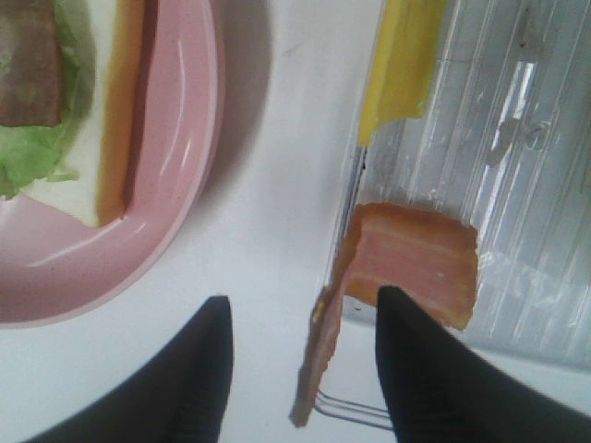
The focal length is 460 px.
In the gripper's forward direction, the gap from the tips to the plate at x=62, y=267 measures 0.088 m.
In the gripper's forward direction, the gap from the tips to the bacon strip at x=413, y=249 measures 0.066 m.
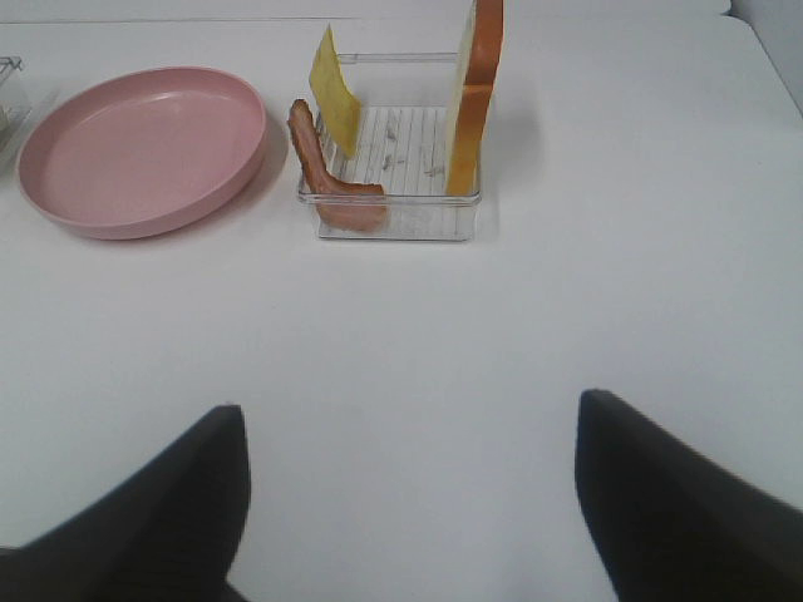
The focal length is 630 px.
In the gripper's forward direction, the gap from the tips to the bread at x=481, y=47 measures 0.341 m.
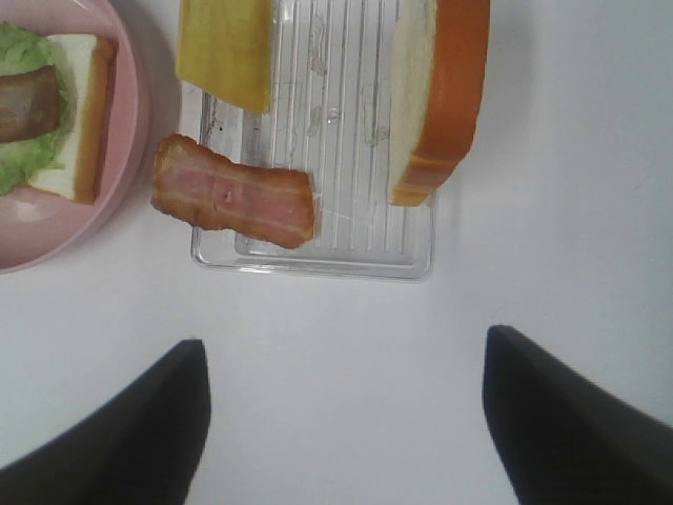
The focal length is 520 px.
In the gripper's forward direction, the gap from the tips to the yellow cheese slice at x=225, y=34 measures 0.226 m.
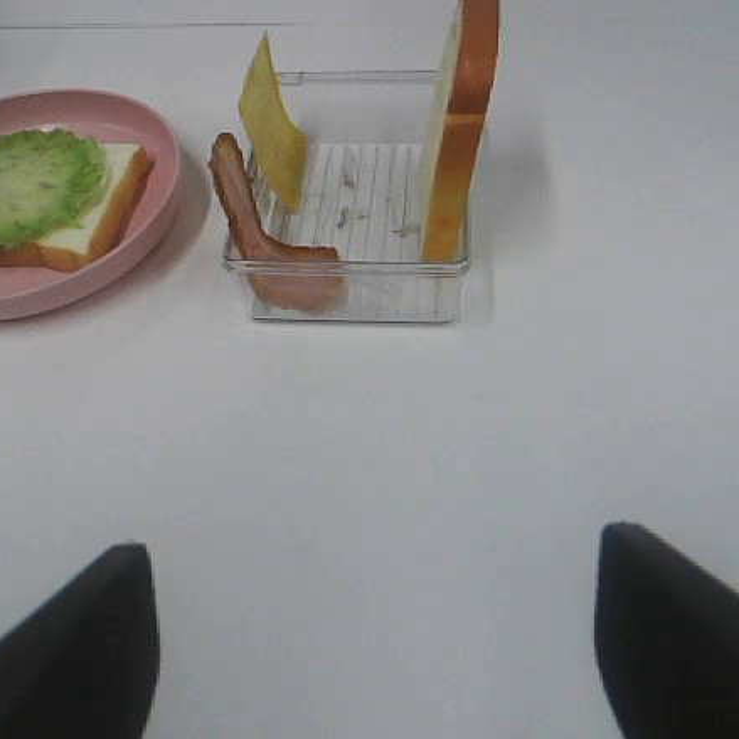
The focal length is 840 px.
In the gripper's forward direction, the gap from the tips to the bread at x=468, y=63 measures 0.341 m.
